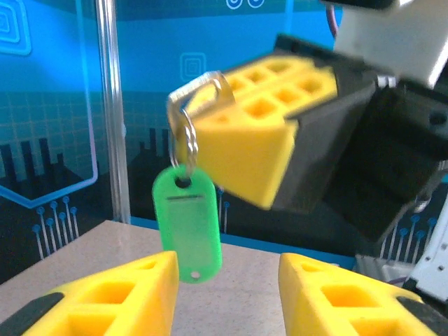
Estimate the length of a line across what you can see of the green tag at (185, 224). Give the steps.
True size ≈ 2.1 cm
Edge pixels: (160, 228), (218, 219)
Apparent size = √((218 − 160)² + (228 − 219)²) = 59 px
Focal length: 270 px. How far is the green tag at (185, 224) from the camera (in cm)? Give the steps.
Distance from the camera = focal length × true size / apparent size = 270 × 2.1 / 59 = 9.6 cm
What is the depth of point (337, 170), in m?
0.132
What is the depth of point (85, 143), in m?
0.757
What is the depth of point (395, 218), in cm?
11.2
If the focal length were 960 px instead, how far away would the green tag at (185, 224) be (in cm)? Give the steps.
Distance from the camera = focal length × true size / apparent size = 960 × 2.1 / 59 = 34.2 cm
